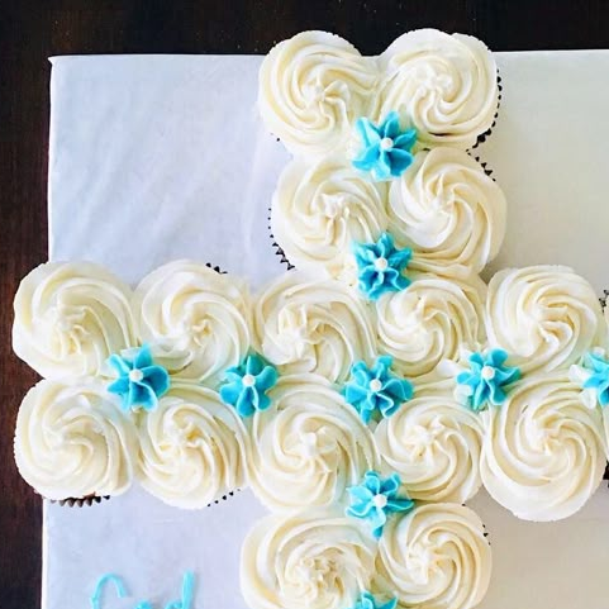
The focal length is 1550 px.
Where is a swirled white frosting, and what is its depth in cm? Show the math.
Location: (543, 450)
Opposite edges: (537, 519), (550, 374)
Apparent size = sqrt((550 - 537)**2 + (519 - 374)**2) = 146 px
True size ~ 8.0 cm
Distance = focal length * true size / apparent size = 1550 * 8.0 / 146 = 84.9 cm
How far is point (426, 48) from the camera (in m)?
0.864
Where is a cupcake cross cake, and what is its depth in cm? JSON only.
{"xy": [362, 538], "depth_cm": 85.0}
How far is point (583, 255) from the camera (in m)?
0.909
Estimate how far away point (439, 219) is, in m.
0.854
